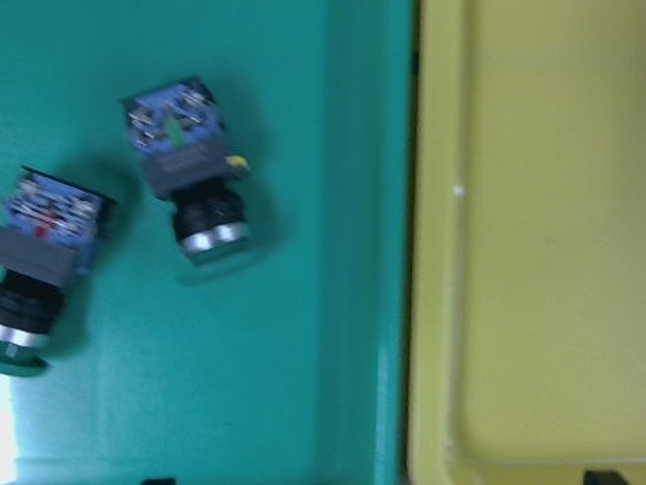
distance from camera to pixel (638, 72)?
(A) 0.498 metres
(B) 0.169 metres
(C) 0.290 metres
(C)

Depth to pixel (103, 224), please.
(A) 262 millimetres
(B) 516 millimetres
(A)

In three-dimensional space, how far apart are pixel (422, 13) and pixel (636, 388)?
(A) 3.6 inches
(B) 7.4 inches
(B)

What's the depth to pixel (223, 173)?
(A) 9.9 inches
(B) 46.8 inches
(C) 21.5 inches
(A)

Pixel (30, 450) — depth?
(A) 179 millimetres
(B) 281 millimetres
(B)

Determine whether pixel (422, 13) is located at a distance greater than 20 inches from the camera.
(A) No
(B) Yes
(A)

